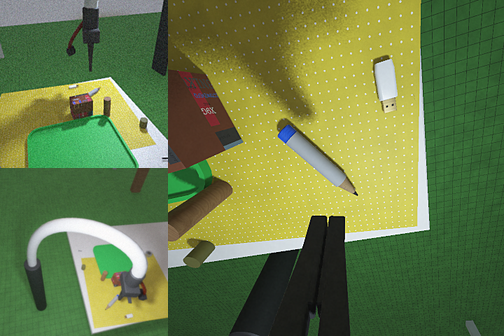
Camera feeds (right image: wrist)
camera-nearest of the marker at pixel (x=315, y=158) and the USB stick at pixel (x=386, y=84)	The USB stick.
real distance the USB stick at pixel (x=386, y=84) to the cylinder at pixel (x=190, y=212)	22.2 cm.
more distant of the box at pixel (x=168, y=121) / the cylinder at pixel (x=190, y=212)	The cylinder.
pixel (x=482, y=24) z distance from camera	57.5 cm.
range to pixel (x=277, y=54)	14.7 cm.
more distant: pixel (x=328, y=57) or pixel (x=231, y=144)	Pixel (x=231, y=144).
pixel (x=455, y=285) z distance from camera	121.1 cm.
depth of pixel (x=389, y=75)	13.8 cm.
